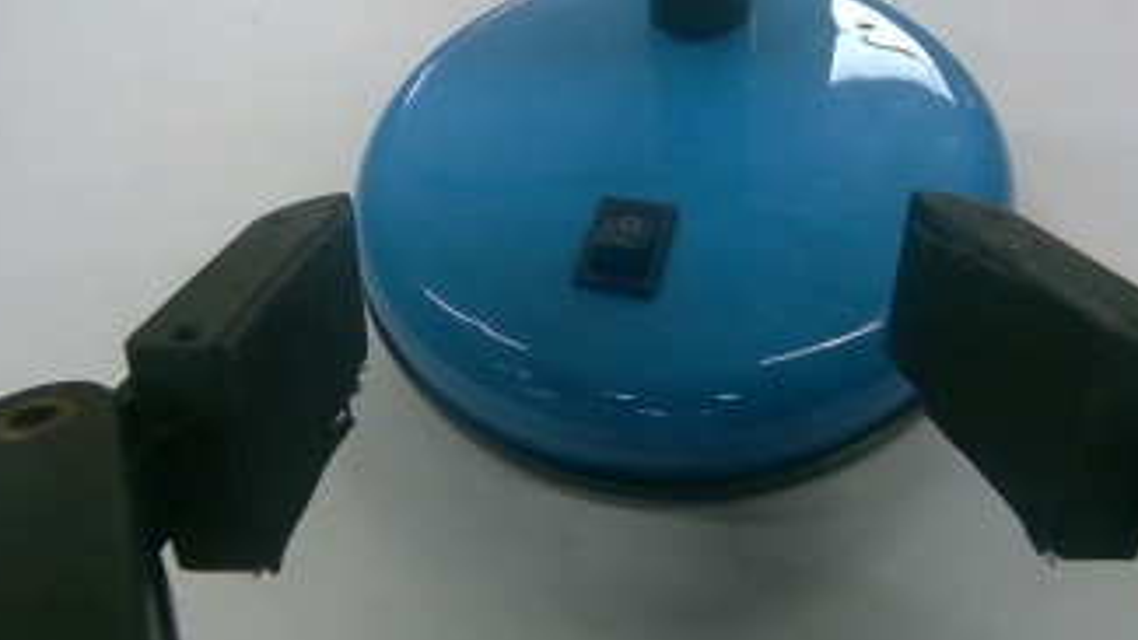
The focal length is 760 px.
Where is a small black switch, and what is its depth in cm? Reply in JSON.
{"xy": [621, 257], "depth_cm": 13.9}
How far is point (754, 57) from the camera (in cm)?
17.3
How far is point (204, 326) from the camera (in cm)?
6.9
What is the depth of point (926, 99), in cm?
15.8
